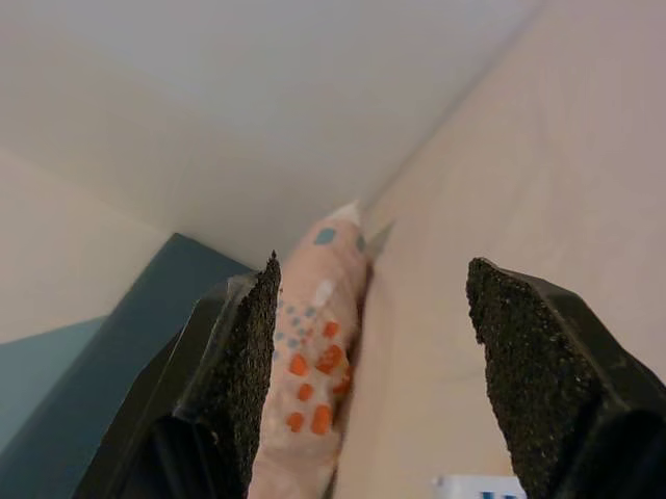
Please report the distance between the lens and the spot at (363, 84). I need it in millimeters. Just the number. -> 846
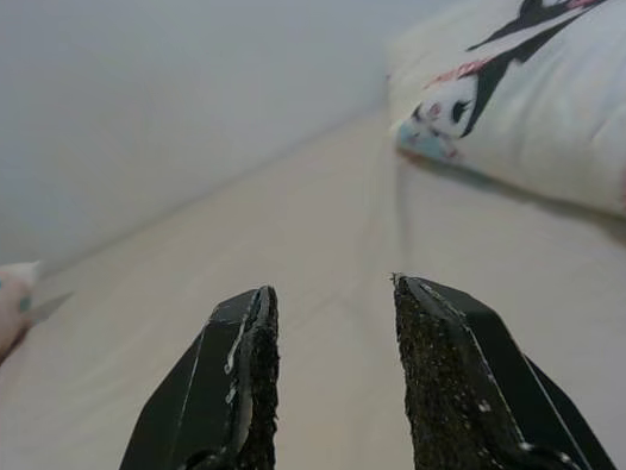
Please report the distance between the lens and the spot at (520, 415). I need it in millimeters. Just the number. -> 62
